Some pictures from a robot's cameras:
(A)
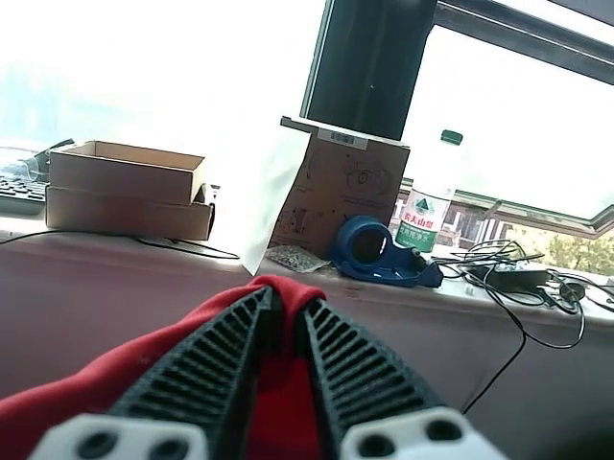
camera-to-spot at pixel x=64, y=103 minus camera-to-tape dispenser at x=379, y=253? Roughly 142 mm.
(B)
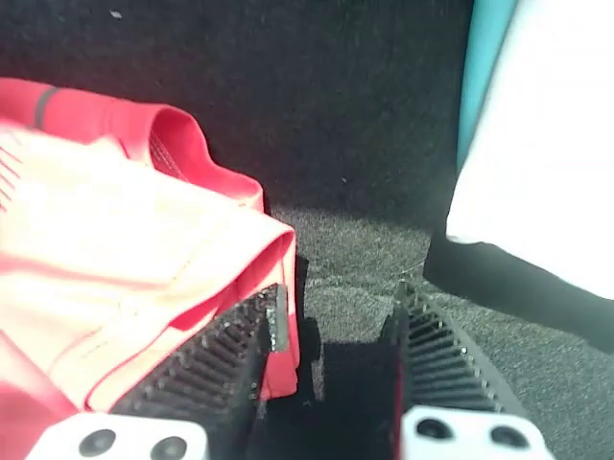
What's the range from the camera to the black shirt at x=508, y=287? Roughly 200 mm.
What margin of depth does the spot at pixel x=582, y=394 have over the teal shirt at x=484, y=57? Roughly 44 mm.
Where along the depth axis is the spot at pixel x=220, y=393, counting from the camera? Roughly 88 mm.
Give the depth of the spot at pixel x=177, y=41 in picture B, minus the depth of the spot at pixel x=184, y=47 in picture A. -591 mm.
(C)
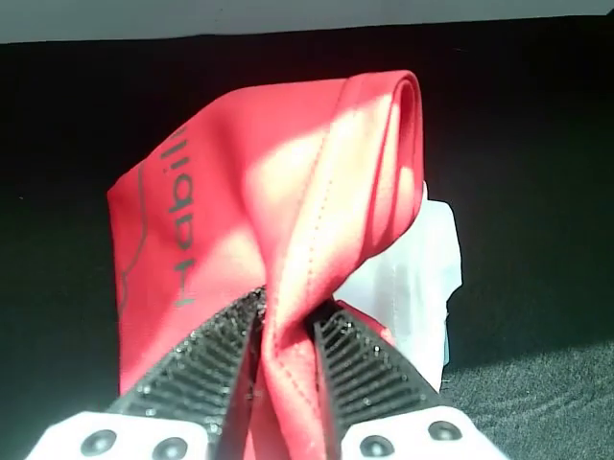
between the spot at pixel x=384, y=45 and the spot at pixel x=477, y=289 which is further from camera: The spot at pixel x=384, y=45.
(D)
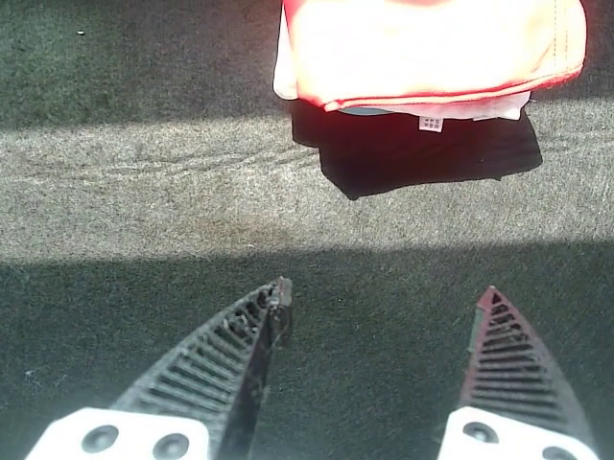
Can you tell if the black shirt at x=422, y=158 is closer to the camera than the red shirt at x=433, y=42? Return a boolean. False
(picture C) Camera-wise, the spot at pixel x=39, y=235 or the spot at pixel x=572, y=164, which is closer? The spot at pixel x=39, y=235.
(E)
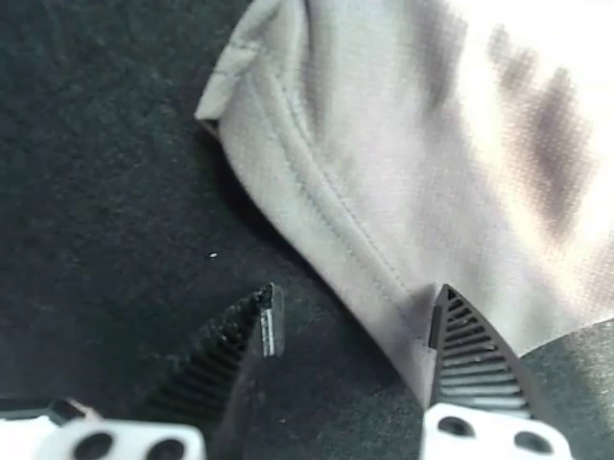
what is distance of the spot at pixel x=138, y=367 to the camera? Roughly 158 mm.
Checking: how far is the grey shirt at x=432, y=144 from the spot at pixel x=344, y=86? Roughly 30 mm.
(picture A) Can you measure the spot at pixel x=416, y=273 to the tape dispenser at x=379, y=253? Roughly 60 mm.
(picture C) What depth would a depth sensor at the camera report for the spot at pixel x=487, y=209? Roughly 318 mm.
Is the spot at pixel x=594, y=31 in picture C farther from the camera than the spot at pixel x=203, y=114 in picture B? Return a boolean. True
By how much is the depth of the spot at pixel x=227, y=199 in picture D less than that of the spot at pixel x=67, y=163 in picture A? 207 mm.
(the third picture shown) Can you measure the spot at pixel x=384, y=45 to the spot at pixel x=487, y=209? Roughly 154 mm.
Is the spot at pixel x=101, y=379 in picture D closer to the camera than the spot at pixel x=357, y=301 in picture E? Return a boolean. False
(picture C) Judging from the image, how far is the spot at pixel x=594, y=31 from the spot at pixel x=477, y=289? Roughly 265 mm.
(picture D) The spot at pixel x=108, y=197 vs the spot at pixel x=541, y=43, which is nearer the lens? The spot at pixel x=541, y=43.
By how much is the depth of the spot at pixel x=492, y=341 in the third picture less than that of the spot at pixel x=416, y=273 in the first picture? 338 mm.
